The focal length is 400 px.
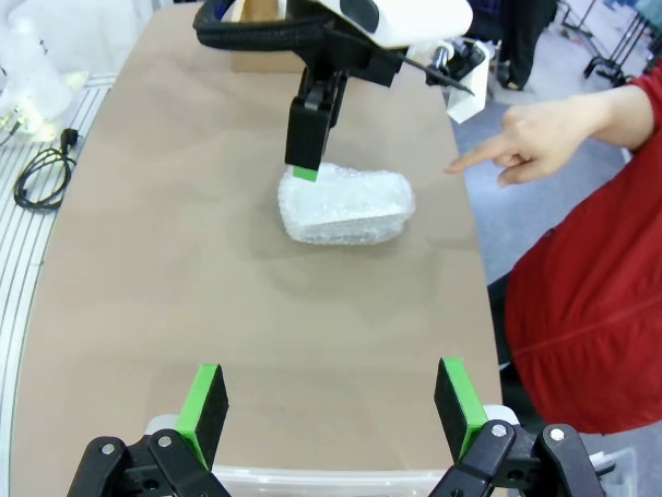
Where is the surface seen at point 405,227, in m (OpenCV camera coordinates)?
(0.100, -0.028, 0.525)

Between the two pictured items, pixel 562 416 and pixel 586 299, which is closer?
pixel 586 299

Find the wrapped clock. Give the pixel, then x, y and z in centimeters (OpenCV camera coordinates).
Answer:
[345, 206], at (1.6, -4.5, 43.4)

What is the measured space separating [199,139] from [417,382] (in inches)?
17.91

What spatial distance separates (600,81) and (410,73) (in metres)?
2.894

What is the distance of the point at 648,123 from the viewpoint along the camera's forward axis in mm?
361

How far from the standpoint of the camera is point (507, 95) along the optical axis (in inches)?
83.05

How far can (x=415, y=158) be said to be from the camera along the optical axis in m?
0.584

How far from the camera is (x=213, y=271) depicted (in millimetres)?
467

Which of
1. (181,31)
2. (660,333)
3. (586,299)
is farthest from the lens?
(181,31)

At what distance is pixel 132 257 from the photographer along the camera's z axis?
0.463m

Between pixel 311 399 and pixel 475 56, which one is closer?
pixel 475 56

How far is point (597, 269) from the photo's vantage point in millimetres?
424

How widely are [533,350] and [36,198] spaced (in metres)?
0.944

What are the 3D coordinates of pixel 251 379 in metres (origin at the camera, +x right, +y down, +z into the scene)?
(-0.086, 0.143, 0.413)

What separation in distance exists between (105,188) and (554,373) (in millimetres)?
712

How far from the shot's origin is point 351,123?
605mm

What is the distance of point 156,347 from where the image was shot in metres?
0.415
